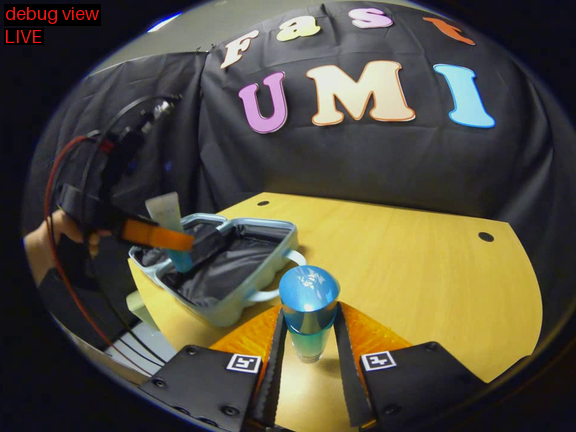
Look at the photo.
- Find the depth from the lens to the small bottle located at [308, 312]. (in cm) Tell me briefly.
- Depth: 9.0cm.
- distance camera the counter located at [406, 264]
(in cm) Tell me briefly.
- Close to 37.3cm.
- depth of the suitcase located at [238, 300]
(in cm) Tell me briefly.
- Looks like 29.4cm.
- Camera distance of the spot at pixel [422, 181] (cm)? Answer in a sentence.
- Its depth is about 54.9cm.
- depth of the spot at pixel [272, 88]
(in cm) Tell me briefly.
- 66.6cm.
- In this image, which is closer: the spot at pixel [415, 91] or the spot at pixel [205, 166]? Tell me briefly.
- Looks like the spot at pixel [415, 91].
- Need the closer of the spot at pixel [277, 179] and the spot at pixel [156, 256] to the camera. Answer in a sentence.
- The spot at pixel [156, 256] is the nearer one.
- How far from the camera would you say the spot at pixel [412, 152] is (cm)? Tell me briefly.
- Depth: 52.1cm.
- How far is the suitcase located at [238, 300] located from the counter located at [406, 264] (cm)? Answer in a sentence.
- They're about 37.0cm apart.
